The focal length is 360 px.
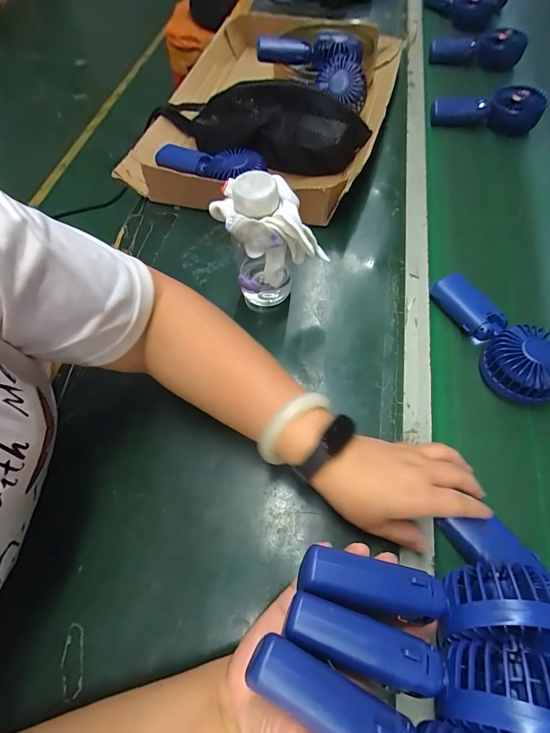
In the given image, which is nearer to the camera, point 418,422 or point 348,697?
point 348,697

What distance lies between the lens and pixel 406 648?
19.5 cm

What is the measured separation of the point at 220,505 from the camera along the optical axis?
0.339 meters

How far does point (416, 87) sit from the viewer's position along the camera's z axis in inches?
26.91

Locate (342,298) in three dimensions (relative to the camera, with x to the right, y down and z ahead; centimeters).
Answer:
(8.6, -8.5, 45.2)

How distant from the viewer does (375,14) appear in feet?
2.808

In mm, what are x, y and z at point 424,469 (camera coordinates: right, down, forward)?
(123, 85, 285)

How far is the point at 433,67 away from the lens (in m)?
0.743

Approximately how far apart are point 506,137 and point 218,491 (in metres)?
0.773

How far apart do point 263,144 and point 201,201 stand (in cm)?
12.6

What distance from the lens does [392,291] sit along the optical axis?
451mm

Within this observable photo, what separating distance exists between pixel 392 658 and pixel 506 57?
1.037m

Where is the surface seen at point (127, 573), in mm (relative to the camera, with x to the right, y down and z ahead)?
(-130, 184, 314)

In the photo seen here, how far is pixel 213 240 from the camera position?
510 millimetres

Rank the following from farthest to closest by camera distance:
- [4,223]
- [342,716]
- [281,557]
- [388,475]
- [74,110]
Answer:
[74,110] → [281,557] → [388,475] → [4,223] → [342,716]

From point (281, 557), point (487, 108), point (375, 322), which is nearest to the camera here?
point (281, 557)

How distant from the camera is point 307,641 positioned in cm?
20.2

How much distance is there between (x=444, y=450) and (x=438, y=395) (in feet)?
0.526

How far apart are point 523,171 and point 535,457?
2.014ft

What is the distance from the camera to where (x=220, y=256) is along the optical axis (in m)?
0.496

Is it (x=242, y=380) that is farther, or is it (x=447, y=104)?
(x=447, y=104)

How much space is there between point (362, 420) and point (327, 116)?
0.436 meters

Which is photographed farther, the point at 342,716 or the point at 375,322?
the point at 375,322
